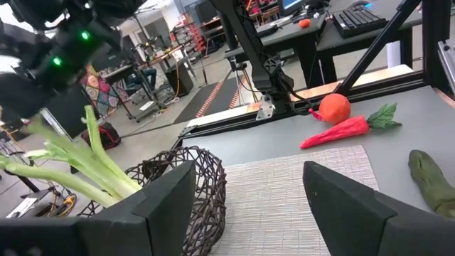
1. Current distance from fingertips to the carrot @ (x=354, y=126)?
0.444 m
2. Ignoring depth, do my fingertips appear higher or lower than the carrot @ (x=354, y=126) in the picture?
lower
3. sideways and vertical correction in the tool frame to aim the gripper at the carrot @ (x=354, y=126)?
0.248 m right, 0.101 m down
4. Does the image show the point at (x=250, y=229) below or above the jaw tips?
below
